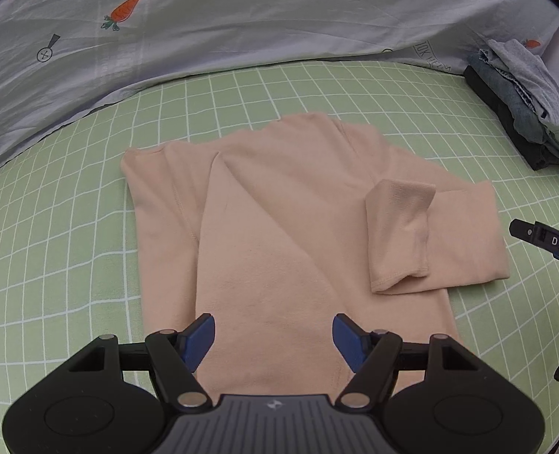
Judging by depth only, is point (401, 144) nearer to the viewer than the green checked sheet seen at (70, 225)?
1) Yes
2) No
2) No

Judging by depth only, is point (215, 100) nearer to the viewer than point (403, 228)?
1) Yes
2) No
2) No

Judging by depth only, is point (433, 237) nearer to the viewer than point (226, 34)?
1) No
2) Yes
2) Yes

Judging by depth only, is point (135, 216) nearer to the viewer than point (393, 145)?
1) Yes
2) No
1) Yes

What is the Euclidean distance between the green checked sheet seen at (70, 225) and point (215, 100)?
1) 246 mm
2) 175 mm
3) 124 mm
1) 246 mm

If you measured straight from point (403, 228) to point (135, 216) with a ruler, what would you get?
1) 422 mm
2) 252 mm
2) 252 mm

